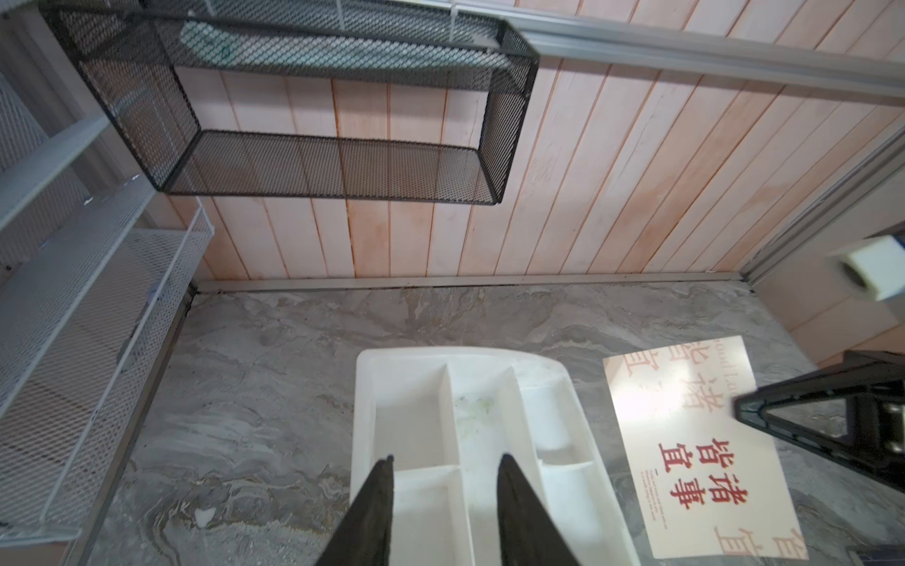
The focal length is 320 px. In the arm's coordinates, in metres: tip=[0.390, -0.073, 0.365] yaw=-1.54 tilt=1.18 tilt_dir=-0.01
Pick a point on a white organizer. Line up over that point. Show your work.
White organizer: at (450, 407)
Spot straight below the gripper: (411, 551)
Offset right in the picture ≈ 0.015 m
Offset up in the picture ≈ 0.058 m
Picture right, in the arm's axes = (cos(yaw), sin(yaw)) = (cos(-1.54), sin(-1.54)) = (0.031, -1.000)
Picture up, in the arm's axes = (-sin(yaw), cos(yaw)) = (1.000, 0.031)
Move = offset right × picture right + offset up × picture up = 0.015 × (0.031, -1.000) + 0.058 × (1.000, 0.031) = (0.058, -0.013) m
New position = tip + move = (0.390, -0.073) + (0.058, -0.013) = (0.448, -0.086) m
Length of the move = √(0.058² + (-0.013)²) = 0.059 m
Already lined up (within 0.02 m)? 0.059 ≥ 0.02, so no
